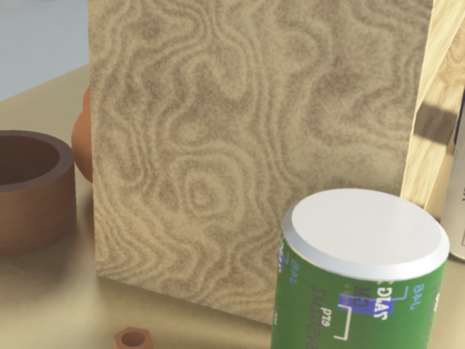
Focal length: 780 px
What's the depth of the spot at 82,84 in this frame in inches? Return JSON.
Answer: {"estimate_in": 30.8}
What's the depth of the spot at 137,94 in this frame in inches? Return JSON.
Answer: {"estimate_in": 16.7}
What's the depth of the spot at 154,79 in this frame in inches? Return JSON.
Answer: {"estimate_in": 16.4}
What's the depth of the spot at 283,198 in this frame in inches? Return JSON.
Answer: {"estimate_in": 16.4}
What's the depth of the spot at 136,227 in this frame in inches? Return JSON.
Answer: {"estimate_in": 18.2}
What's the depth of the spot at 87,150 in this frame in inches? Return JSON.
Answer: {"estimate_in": 21.7}
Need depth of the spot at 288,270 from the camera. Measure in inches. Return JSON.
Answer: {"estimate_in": 13.4}
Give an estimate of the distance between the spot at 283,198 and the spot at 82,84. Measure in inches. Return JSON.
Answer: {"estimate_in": 16.5}
